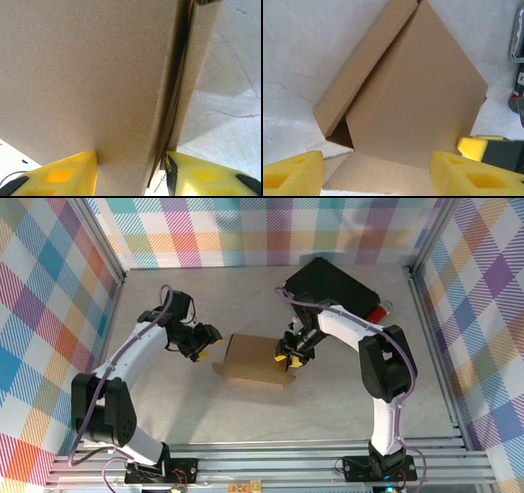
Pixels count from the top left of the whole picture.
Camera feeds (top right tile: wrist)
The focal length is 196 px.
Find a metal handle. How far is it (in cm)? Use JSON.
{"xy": [518, 39], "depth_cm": 33.4}
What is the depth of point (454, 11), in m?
0.245
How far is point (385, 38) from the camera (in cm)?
16.4
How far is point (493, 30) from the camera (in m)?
0.304
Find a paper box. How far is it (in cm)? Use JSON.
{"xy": [413, 92], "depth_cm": 18.0}
